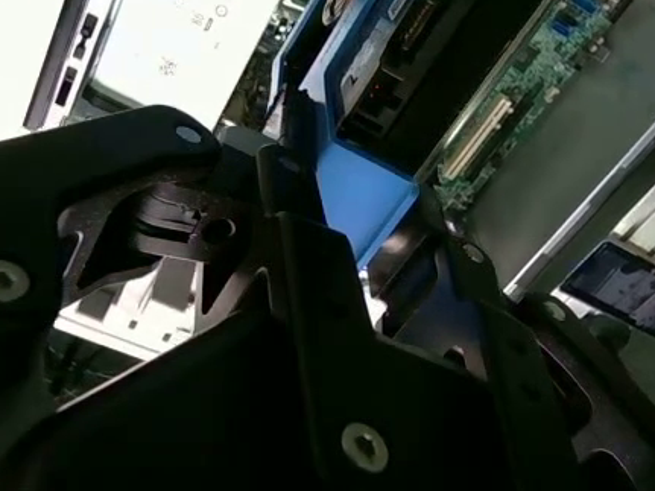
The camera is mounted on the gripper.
Distance from camera: which is greater, the spot at (63,198) or the phone located at (634,286)? -> phone located at (634,286)
Which one's nearer, the spot at (310,289) or the spot at (329,163)? -> spot at (310,289)
how far away is the spot at (310,289) from the phone located at (634,286)
Use mm. Leave out the unit. -> 649
